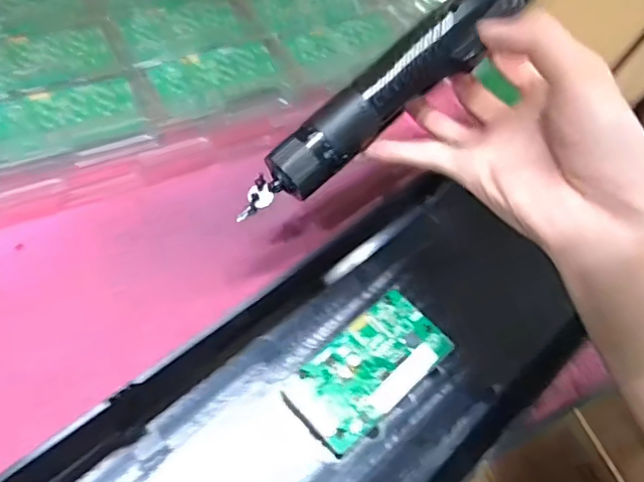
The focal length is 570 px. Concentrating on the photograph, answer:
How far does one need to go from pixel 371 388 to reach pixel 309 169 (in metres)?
0.13

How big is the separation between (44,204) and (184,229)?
92mm

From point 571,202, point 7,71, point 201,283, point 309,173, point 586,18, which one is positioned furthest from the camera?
point 586,18

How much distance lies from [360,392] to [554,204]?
14.3 centimetres

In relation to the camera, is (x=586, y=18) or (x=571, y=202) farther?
(x=586, y=18)

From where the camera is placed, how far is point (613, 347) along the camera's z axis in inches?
10.90

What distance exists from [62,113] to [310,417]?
261 millimetres

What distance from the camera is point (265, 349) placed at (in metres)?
0.33

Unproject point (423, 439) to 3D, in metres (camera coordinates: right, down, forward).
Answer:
(0.054, 0.106, 0.318)

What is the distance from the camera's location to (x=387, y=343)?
1.111 feet

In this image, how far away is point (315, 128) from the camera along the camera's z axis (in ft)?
1.03

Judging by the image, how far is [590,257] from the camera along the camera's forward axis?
254mm

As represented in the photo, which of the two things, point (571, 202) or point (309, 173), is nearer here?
point (571, 202)

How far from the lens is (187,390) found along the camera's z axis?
315mm

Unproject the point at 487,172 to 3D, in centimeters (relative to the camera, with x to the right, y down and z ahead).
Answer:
(8.2, -3.4, 28.7)

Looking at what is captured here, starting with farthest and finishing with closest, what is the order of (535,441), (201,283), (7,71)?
(535,441) > (7,71) > (201,283)

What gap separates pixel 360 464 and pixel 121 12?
1.262 feet

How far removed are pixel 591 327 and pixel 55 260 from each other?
30.0 centimetres

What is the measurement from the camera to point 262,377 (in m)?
0.32

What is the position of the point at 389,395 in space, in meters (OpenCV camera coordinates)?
(0.037, 0.086, 0.326)

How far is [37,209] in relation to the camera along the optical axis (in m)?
0.36

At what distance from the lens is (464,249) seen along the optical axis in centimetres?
38.1

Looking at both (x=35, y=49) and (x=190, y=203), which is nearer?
(x=190, y=203)
